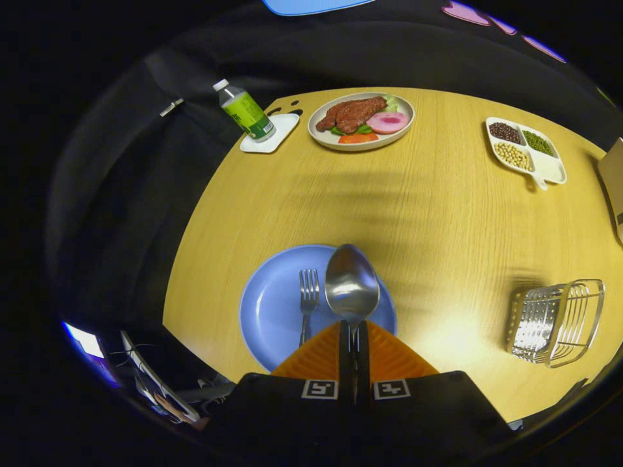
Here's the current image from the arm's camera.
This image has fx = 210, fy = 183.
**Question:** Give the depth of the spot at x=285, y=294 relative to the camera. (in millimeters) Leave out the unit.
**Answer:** 269

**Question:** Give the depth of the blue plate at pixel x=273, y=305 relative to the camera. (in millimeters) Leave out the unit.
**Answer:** 269

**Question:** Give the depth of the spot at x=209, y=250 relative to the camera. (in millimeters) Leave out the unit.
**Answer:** 381

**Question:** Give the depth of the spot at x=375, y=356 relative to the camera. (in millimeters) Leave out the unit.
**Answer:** 87

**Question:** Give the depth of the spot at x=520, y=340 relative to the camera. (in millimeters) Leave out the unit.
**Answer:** 112

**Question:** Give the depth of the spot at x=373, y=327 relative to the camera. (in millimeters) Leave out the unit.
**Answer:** 120

